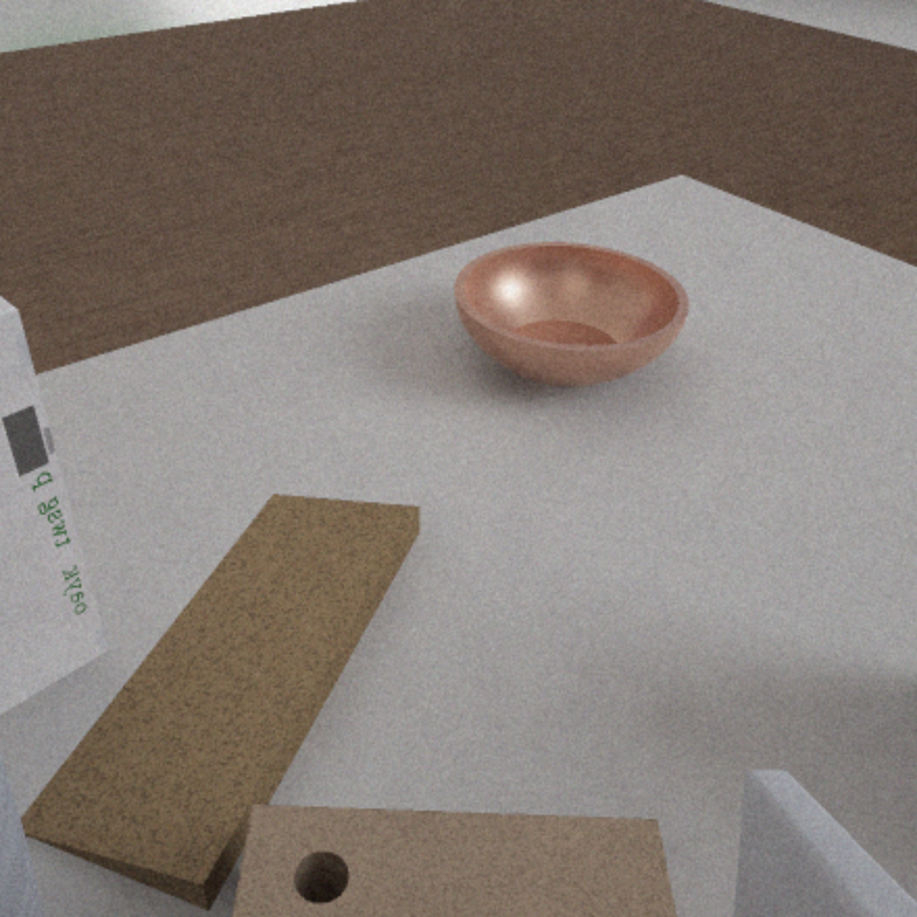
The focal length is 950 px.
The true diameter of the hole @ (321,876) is 12 millimeters.
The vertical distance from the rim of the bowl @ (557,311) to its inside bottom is 28 millimeters.
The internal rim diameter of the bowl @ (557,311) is 90 millimeters.
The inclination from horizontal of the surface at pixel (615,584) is 0 degrees.
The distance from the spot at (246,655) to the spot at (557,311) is 239 millimeters.
